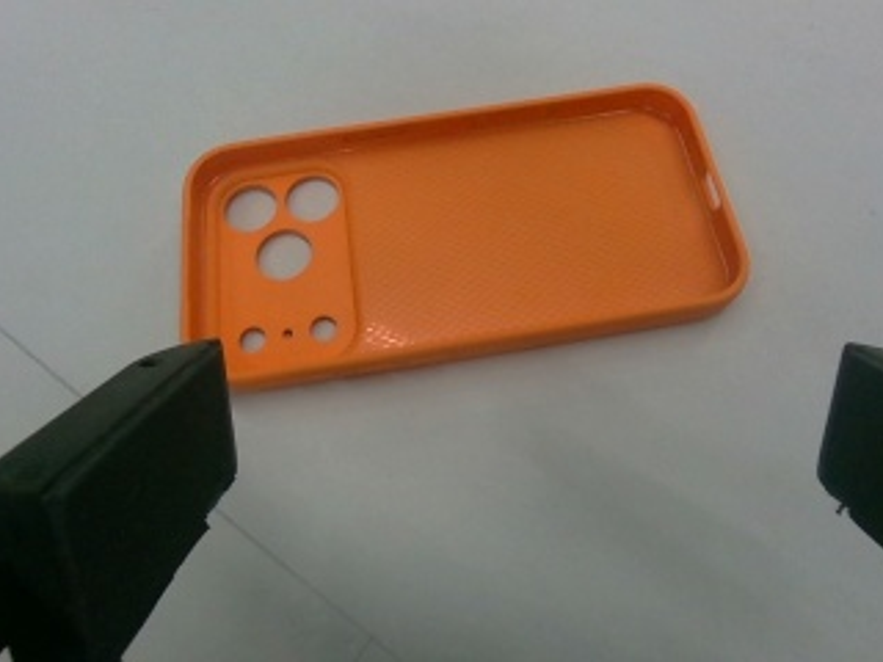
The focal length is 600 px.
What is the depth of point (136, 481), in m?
0.068
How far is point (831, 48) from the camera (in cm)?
19.7
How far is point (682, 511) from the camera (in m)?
0.149
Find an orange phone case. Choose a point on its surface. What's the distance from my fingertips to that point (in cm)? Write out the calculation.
Where the fingertips would meet: at (515, 365), depth ≈ 11.2 cm
Orange phone case: at (528, 227), depth ≈ 17.8 cm
Ahead = object depth - fingertip depth = 17.8 - 11.2 = 6.6 cm
Right of the fingertips ≈ 0.9 cm
Down from the fingertips ≈ -3.7 cm
Distance = √(ahead² + right² + down²) = √(6.6² + 0.9² + (-3.7)²) = 7.6 cm
